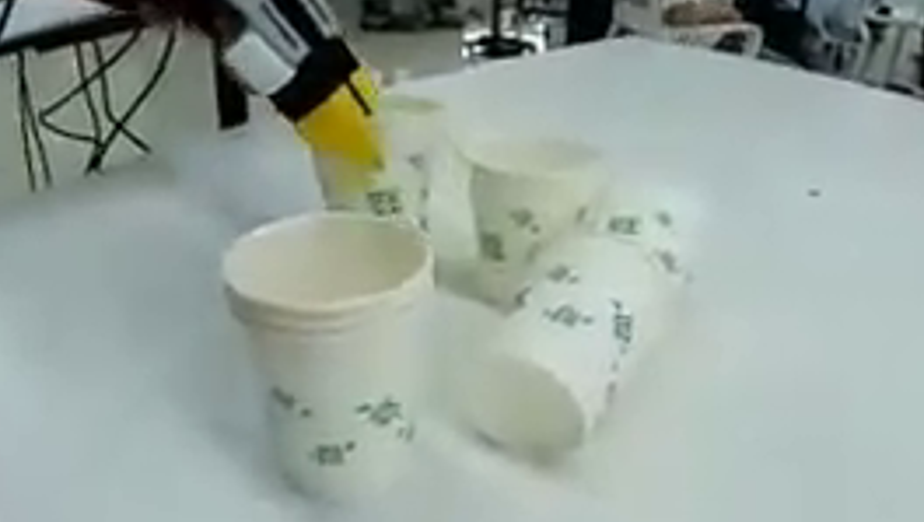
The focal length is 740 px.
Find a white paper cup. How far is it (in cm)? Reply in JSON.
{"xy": [351, 327], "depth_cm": 23.8}
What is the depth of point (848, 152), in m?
0.742
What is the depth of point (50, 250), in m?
0.443
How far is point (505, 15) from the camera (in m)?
5.132
